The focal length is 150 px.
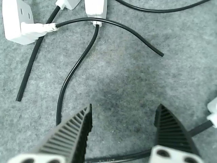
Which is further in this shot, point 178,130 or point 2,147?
point 2,147

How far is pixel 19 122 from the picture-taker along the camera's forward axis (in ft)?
0.576

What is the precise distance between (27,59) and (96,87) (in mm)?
99

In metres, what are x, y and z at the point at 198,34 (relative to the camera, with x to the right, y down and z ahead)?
(0.100, -0.053, 0.169)

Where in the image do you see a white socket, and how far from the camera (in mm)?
(13,20), 169 mm

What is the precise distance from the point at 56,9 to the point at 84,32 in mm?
47

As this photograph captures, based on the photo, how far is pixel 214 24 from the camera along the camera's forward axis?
0.170 metres

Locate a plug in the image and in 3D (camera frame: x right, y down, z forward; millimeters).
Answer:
[95, 6], at (-12, -76, 156)

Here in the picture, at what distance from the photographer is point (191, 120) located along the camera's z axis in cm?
14.9

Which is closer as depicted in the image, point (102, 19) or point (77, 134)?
point (77, 134)

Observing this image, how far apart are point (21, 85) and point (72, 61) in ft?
0.218

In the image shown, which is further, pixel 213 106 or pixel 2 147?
pixel 2 147

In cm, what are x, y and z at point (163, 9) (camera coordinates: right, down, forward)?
(6.6, -8.6, 18.3)

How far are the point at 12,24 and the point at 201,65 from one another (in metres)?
0.209

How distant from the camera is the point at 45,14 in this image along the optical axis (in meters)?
0.209

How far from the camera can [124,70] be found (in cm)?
17.2

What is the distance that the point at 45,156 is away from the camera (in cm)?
7.4

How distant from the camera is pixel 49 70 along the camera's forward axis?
18.5cm

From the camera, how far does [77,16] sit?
199 millimetres
